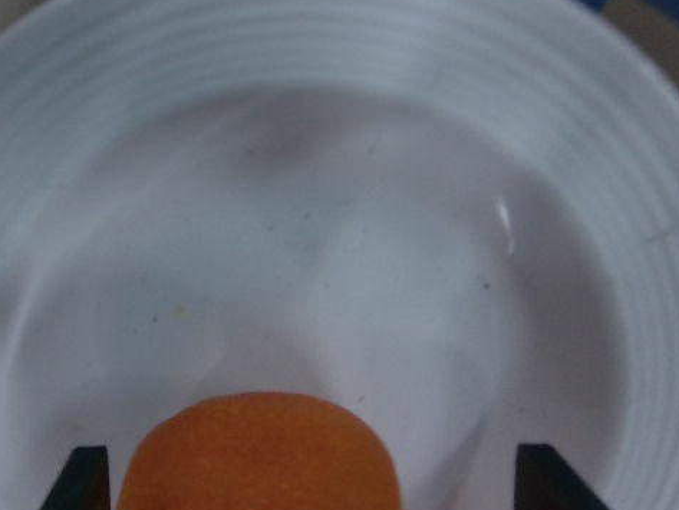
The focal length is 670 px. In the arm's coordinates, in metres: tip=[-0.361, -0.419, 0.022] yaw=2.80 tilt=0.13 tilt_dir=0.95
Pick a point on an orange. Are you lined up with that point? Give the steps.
Orange: at (251, 479)
Where the gripper would land: (305, 462)
Gap right in the picture ≈ -0.012 m
Gap up in the picture ≈ 0.002 m
Picture right, in the arm's axes = (cos(yaw), sin(yaw)) = (cos(2.80), sin(2.80)) = (-0.942, 0.335)
Picture up, in the arm's axes = (-sin(yaw), cos(yaw)) = (-0.335, -0.942)
Move = gap right × picture right + gap up × picture up = -0.012 × (-0.942, 0.335) + 0.002 × (-0.335, -0.942) = (0.011, -0.006) m
New position = tip + move = (-0.361, -0.419) + (0.011, -0.006) = (-0.350, -0.425) m
Length of the move = √(0.011² + (-0.006)²) = 0.013 m
Lined up (within 0.02 m)? 0.013 < 0.02, so yes
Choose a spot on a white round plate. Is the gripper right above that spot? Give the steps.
White round plate: at (343, 164)
Where the gripper would land: (305, 462)
Gap right in the picture ≈ 0.011 m
Gap up in the picture ≈ 0.069 m
Picture right, in the arm's axes = (cos(yaw), sin(yaw)) = (cos(2.80), sin(2.80)) = (-0.942, 0.335)
Picture up, in the arm's axes = (-sin(yaw), cos(yaw)) = (-0.335, -0.942)
Move = gap right × picture right + gap up × picture up = 0.011 × (-0.942, 0.335) + 0.069 × (-0.335, -0.942) = (-0.033, -0.061) m
New position = tip + move = (-0.361, -0.419) + (-0.033, -0.061) = (-0.394, -0.480) m
Length of the move = √((-0.033)² + (-0.061)²) = 0.069 m
Lined up (within 0.02 m)? 0.069 ≥ 0.02, so no
